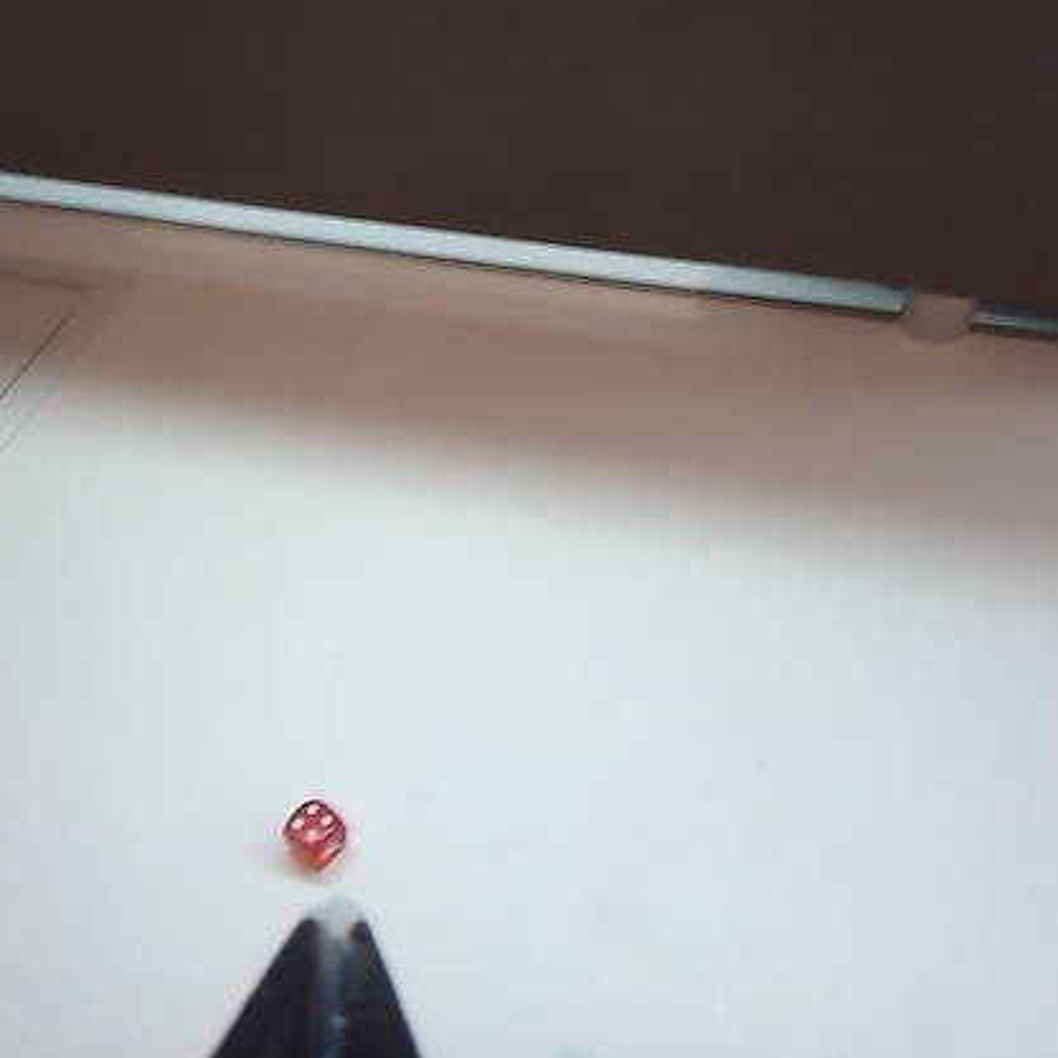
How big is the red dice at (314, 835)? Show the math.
True size ≈ 1.6 cm
Edges: (292, 859), (338, 812)
Size in the image = √((338 − 292)² + (859 − 812)²) = 66 px
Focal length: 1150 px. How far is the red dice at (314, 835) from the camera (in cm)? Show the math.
Depth = focal length × true size ÷ size in the image = 1150 × 1.6 ÷ 66 = 27.9 cm
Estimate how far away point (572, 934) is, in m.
0.28
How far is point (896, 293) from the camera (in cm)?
43.3
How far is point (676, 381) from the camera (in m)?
0.41
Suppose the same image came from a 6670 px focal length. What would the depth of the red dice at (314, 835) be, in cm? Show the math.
Depth = focal length × true size ÷ size in the image = 6670 × 1.6 ÷ 66 = 161.7 cm
